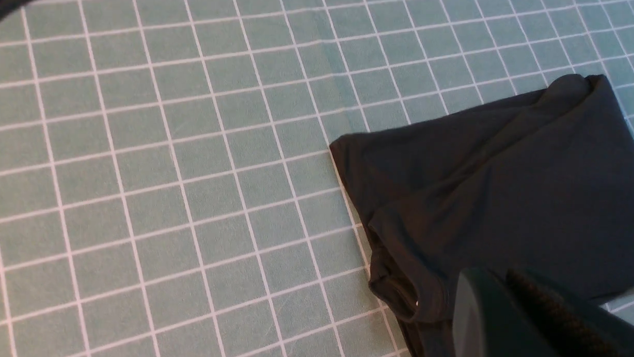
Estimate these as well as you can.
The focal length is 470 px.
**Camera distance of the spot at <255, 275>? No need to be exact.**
40 centimetres

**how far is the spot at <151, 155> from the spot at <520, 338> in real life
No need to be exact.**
38 centimetres

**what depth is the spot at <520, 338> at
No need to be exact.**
9 centimetres

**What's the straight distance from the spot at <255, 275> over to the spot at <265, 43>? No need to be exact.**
23 centimetres

